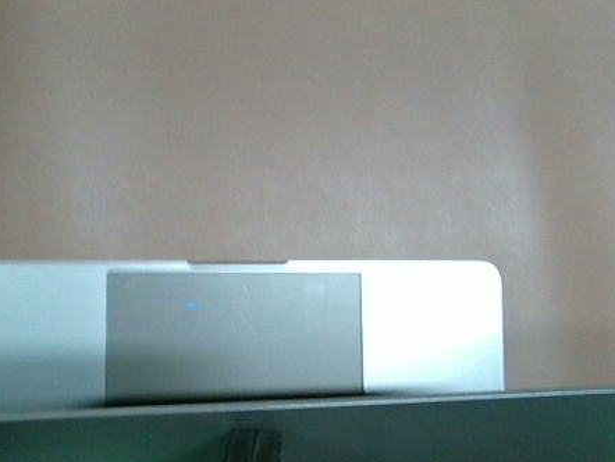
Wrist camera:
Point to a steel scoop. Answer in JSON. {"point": null}
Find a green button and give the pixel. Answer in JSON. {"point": null}
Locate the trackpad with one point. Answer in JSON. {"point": [235, 334]}
